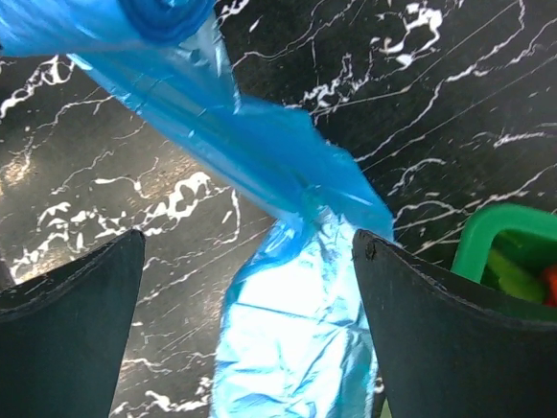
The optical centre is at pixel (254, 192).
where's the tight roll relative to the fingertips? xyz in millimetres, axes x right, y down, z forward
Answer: -48, -63, -62
